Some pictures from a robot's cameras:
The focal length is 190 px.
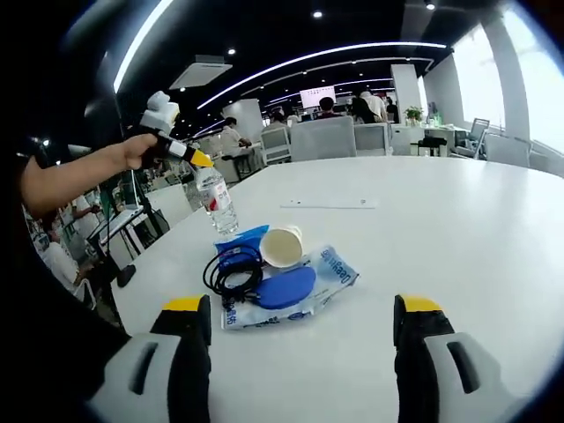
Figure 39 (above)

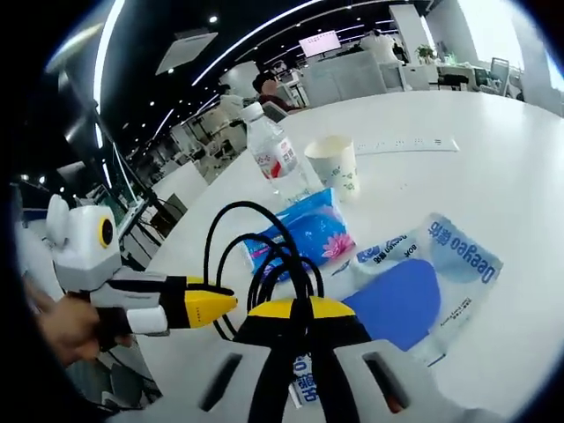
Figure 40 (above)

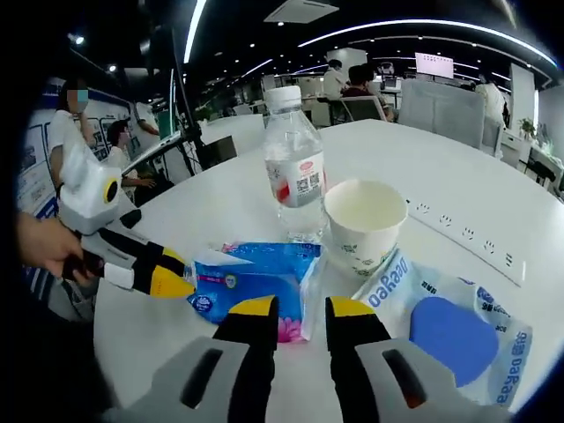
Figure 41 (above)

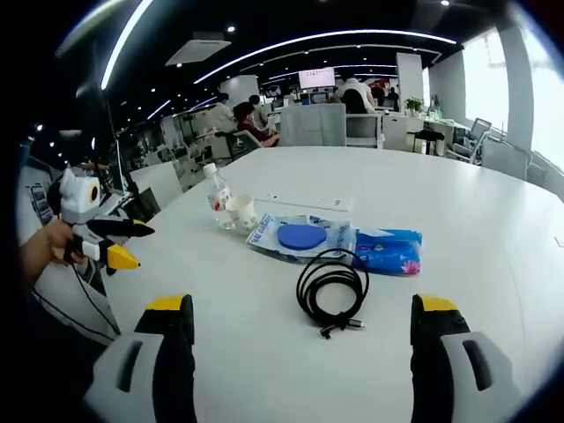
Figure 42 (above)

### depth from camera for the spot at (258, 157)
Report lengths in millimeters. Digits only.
1052

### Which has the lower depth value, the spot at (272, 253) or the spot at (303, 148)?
spot at (272, 253)

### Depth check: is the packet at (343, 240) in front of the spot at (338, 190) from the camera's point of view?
yes

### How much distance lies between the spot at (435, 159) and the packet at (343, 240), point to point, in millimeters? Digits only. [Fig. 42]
844

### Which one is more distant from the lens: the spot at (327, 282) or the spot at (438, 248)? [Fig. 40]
spot at (327, 282)

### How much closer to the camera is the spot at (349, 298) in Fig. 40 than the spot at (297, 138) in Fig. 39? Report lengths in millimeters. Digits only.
1208

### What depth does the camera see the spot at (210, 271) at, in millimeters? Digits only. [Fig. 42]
371

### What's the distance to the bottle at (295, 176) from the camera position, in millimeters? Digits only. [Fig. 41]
180

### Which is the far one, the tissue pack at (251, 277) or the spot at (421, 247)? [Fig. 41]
spot at (421, 247)

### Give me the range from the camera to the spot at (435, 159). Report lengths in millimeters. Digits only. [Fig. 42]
765

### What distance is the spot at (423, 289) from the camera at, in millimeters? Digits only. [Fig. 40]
137

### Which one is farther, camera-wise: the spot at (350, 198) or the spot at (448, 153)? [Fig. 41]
spot at (448, 153)

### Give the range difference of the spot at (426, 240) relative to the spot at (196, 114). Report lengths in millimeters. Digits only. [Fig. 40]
-4042

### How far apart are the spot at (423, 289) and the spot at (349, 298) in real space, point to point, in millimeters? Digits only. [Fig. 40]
75

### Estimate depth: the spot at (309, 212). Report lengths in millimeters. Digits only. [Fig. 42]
504

